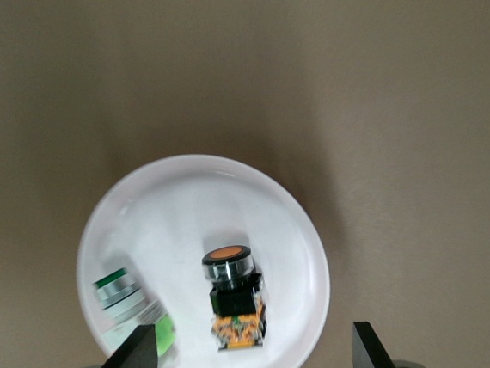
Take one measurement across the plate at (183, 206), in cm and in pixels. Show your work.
Actual span ≈ 18.5 cm
Edge pixels: (102, 199), (306, 358)
Apparent span = sqrt((306 - 102)^2 + (358 - 199)^2) = 259 px
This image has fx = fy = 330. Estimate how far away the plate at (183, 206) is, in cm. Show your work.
Distance = focal length * actual span / apparent span = 330 * 18.5 / 259 = 23.6 cm
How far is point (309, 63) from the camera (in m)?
0.233
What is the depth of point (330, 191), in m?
0.243
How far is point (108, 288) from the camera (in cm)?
23.5
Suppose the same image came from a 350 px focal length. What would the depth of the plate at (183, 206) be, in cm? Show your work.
Distance = focal length * actual span / apparent span = 350 * 18.5 / 259 = 25.0 cm
